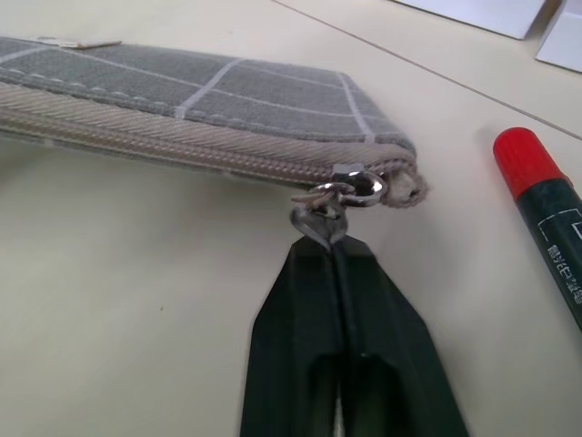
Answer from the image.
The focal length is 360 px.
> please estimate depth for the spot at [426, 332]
approx. 62 mm
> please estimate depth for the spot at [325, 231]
approx. 83 mm
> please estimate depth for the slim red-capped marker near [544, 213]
approx. 125 mm
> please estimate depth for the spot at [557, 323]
approx. 113 mm
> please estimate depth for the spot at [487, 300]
approx. 117 mm
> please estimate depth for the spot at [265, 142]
approx. 74 mm
